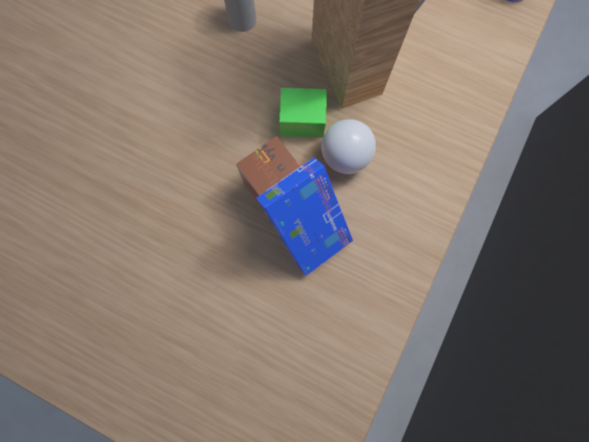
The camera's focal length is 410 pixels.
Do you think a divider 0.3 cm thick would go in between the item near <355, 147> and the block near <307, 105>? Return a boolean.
True
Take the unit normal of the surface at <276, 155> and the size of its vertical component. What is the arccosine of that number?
0°.
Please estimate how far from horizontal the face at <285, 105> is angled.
0°.
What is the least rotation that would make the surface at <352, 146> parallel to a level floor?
21°.
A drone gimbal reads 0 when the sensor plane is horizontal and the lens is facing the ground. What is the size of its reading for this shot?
13°.
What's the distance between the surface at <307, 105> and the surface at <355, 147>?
8.8 cm.
